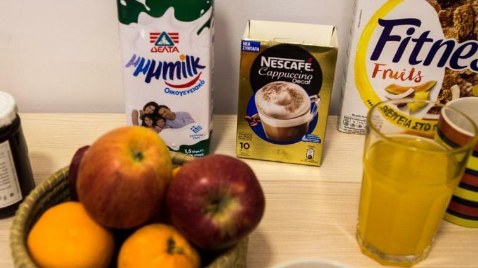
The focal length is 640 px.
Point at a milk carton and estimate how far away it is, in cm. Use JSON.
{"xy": [167, 29], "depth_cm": 57.1}
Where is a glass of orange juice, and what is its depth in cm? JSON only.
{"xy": [409, 177], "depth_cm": 52.3}
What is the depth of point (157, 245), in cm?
45.6
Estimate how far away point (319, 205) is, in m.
0.59
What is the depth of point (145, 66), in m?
0.59
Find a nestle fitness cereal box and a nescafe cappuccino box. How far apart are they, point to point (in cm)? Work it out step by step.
Nestle fitness cereal box: at (453, 4), depth ≈ 61.0 cm
Nescafe cappuccino box: at (286, 90), depth ≈ 60.4 cm
Offset in the image plane ≈ 18.0 cm
Depth offset = 61.0 - 60.4 = 0.6 cm
Distance = sqrt(offset in the image plane^2 + depth offset^2) = sqrt(18.0^2 + 0.6^2) = 18.0 cm
